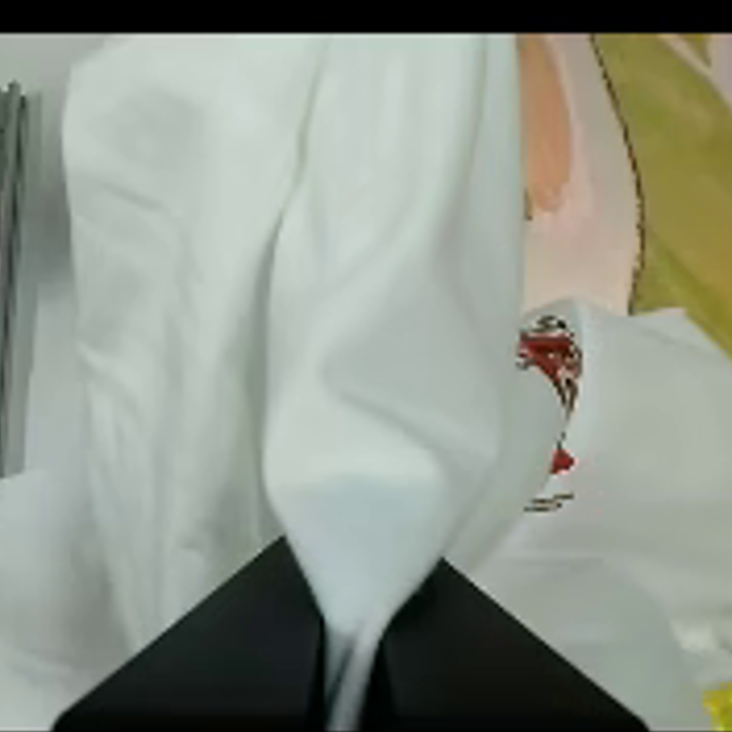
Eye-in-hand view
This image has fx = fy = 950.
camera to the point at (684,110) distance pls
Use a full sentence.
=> The point at (684,110) appears at a camera distance of 58 cm.
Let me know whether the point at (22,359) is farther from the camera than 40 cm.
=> yes
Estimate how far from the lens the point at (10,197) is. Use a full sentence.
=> The point at (10,197) is at a depth of 68 cm.
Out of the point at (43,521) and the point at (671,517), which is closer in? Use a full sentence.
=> Of the point at (43,521) and the point at (671,517), the shallower in depth is the point at (671,517).
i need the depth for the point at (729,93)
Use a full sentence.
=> Measured from the camera, the point at (729,93) is 58 cm away.
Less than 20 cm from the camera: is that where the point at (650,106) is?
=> no
